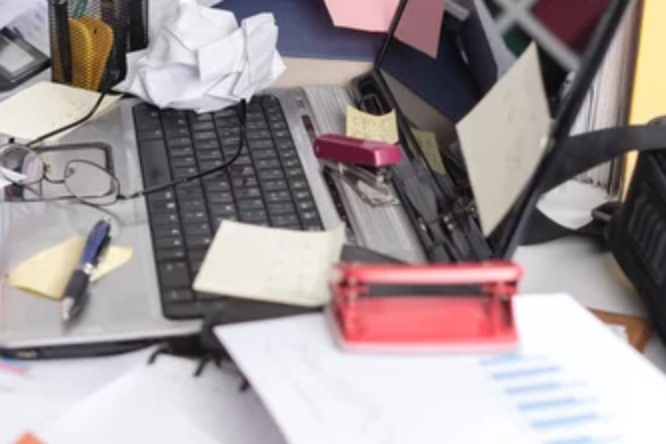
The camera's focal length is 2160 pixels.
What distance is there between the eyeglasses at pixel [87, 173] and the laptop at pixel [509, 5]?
0.29 metres
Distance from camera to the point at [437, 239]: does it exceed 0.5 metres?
Yes
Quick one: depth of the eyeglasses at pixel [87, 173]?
1.38 metres
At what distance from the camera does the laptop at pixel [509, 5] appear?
1.31 metres
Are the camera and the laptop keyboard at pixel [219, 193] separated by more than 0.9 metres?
Yes
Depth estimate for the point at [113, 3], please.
1.48 metres
